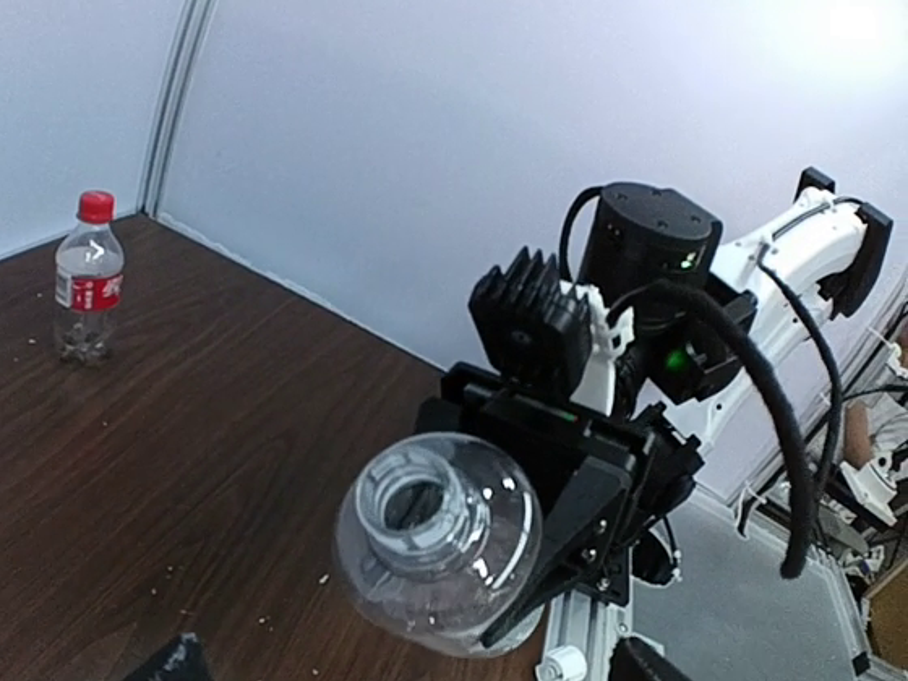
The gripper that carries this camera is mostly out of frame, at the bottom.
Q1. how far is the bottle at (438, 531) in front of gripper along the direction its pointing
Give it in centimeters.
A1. about 4.9 cm

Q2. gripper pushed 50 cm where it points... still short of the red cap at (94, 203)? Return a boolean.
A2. false

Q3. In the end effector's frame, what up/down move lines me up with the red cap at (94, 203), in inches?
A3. up: 2.7 in

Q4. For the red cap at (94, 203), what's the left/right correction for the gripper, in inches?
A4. left: 9.9 in

